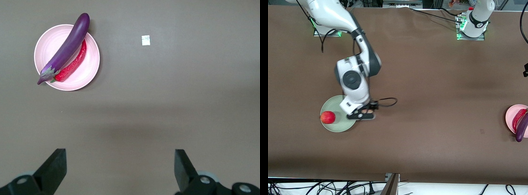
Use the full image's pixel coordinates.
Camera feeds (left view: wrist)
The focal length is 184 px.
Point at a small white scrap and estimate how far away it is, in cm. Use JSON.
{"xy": [145, 40], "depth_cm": 56.6}
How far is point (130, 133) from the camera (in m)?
0.591
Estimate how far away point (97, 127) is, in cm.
59.1
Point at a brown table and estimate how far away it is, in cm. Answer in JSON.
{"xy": [193, 101], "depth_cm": 57.9}
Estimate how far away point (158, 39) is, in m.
0.565
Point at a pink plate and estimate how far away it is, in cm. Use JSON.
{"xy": [86, 74], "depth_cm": 57.0}
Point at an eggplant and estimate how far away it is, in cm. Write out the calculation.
Position in the image: (66, 47)
Edge pixels: (45, 80), (89, 17)
Size in pixels = sqrt((89 - 45)^2 + (80 - 17)^2) = 77 px
Actual size ≈ 22.5 cm
Distance = focal length * actual size / size in pixels = 184 * 22.5 / 77 = 53.8 cm
